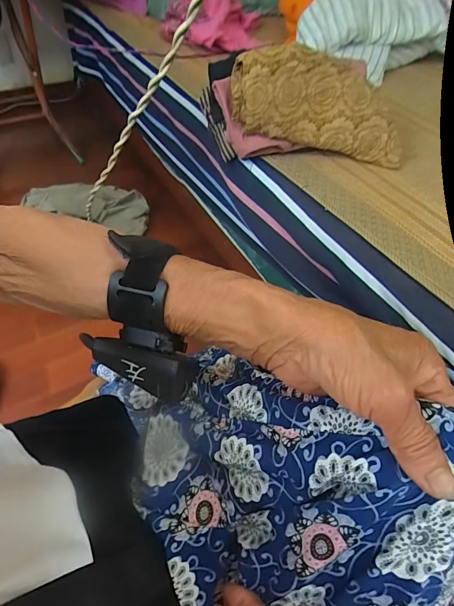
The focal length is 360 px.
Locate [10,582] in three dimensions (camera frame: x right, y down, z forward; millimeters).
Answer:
(-100, 129, 167)

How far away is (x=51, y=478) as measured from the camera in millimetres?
219

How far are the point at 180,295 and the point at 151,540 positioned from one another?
189 mm

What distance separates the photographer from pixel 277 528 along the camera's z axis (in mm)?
228

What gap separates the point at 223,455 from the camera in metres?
0.244

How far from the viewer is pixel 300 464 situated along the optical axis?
20.7 cm

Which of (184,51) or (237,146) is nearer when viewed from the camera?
(237,146)

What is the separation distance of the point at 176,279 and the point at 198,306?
0.82 inches

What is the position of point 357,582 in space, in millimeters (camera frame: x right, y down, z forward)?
(72, 153, 199)

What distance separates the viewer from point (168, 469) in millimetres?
268

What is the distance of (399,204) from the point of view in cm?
51.5

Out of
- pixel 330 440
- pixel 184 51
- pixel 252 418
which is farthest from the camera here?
pixel 184 51

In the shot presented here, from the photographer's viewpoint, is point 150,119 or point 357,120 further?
point 150,119

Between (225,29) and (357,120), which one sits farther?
(225,29)

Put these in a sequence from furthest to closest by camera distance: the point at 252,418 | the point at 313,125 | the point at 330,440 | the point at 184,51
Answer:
the point at 184,51 → the point at 313,125 → the point at 252,418 → the point at 330,440

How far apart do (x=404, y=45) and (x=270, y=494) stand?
94.3 centimetres

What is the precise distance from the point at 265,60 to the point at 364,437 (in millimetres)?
485

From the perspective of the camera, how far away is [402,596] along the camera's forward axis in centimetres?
19.2

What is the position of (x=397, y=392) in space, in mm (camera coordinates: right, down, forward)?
(80, 42, 170)

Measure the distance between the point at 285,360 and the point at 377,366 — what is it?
4.8cm

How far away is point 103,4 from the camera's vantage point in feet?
2.646

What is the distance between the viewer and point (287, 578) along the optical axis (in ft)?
0.722

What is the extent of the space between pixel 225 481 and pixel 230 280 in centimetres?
15.2
